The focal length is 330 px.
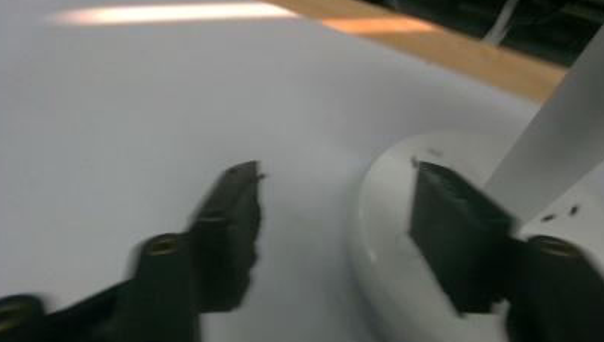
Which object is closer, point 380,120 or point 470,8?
point 380,120

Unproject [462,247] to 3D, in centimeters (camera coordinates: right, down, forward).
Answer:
(3.7, 1.7, 7.5)

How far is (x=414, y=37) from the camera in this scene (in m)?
0.326

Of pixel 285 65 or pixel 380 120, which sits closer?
pixel 380 120

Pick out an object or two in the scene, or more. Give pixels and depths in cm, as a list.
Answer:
- thin white stem (569, 118): 9.0 cm

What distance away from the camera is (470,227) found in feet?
0.236

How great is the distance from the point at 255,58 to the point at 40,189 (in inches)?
6.66

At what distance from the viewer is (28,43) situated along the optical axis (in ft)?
0.887

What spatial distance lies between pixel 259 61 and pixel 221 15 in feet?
0.267

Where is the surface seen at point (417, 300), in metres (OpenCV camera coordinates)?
(0.044, 0.049, 0.124)

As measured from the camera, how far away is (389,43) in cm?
31.6

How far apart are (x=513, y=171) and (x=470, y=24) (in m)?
1.437

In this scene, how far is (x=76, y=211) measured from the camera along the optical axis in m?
0.177

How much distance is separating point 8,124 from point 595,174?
0.373m

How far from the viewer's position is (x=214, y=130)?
0.215 meters

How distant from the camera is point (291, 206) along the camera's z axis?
0.181 metres

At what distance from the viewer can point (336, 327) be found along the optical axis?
14.4 cm

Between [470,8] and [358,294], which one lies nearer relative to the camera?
[358,294]
